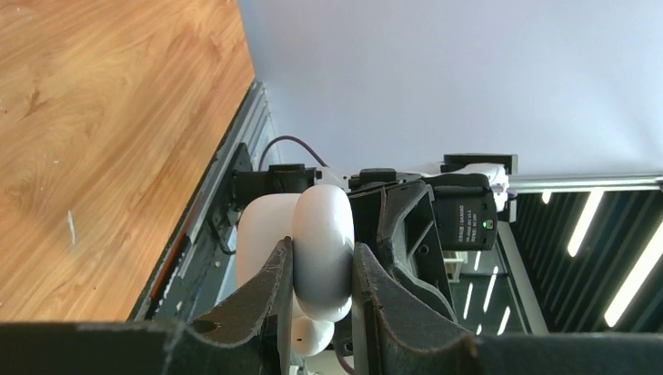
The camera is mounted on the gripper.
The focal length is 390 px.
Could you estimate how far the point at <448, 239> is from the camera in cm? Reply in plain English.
Roughly 31.1 centimeters from the viewpoint.
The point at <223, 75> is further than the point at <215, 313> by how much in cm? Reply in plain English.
Close to 56.0 centimeters.
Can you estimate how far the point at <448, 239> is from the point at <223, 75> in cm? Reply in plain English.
Looks like 47.7 centimeters.
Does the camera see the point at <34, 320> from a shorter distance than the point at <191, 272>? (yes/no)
yes
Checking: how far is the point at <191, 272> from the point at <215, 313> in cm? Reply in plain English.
approx 45.8 centimeters
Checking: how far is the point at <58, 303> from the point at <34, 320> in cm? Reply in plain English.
Approximately 2.3 centimeters.
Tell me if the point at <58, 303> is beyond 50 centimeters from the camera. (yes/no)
no
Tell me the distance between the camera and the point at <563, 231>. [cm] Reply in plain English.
388.9 centimeters.
